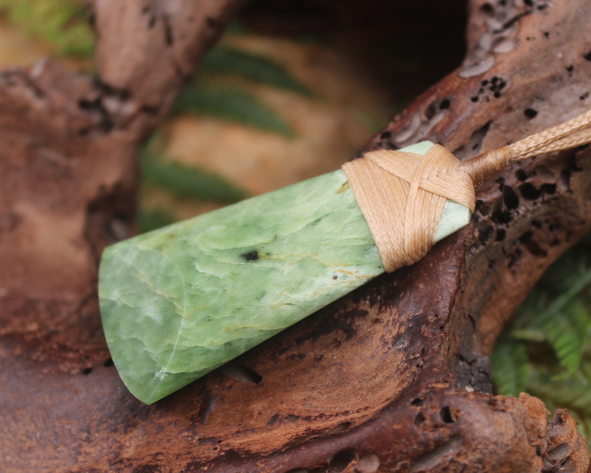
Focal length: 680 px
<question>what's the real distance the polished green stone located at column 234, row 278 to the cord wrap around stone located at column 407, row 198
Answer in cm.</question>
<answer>Roughly 2.5 cm in a straight line.</answer>
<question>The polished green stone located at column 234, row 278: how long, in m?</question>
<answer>Estimated 0.049 m.</answer>
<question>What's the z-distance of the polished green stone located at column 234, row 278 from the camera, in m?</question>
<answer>Somewhere near 0.090 m.</answer>
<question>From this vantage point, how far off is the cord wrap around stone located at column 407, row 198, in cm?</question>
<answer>It's about 8.6 cm away.</answer>
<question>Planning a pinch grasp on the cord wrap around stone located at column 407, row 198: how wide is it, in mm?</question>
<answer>15 mm</answer>
